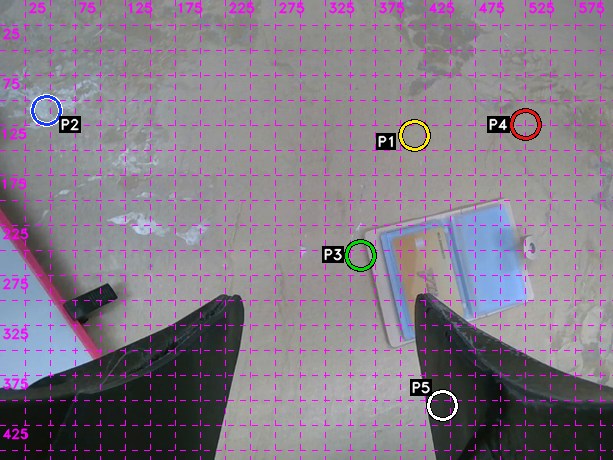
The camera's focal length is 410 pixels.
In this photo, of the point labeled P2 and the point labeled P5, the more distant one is the point labeled P2.
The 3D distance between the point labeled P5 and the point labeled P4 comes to 15.4 inches.
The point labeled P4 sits 16.0 inches from the camera.
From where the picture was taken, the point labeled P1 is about 14.9 inches away.
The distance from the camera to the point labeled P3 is 14.1 inches.
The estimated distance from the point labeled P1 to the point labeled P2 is 11.7 inches.
